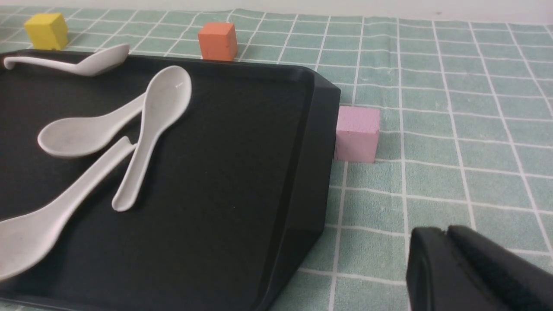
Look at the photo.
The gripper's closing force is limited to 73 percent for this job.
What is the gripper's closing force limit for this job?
73 percent
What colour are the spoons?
White
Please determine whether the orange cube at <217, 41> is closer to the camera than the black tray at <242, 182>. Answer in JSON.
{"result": false}
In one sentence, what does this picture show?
A black tray holding white spoons sits on a surface with a pale grid pattern, with a few coloured blocks nearby.
